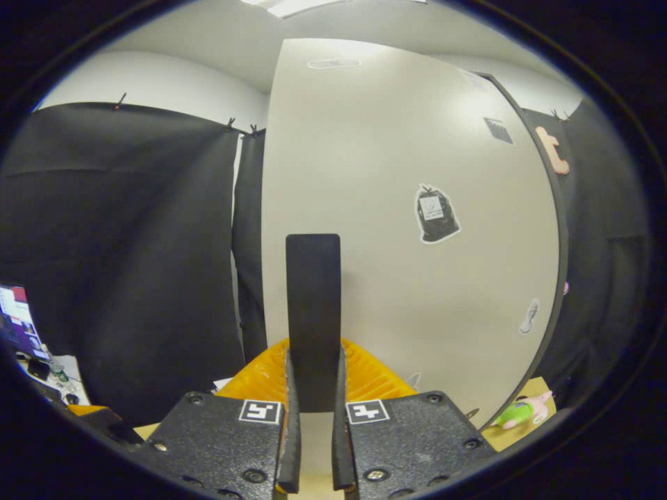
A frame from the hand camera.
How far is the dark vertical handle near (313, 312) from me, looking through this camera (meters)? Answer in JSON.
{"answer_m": 0.116}
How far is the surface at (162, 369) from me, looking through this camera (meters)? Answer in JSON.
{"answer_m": 0.434}
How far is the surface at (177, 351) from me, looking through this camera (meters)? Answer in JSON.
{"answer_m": 0.501}
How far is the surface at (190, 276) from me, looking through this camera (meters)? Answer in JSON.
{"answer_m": 0.597}
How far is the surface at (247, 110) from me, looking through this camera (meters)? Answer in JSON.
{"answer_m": 1.325}
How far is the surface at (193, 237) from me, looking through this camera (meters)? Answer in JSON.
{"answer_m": 0.616}
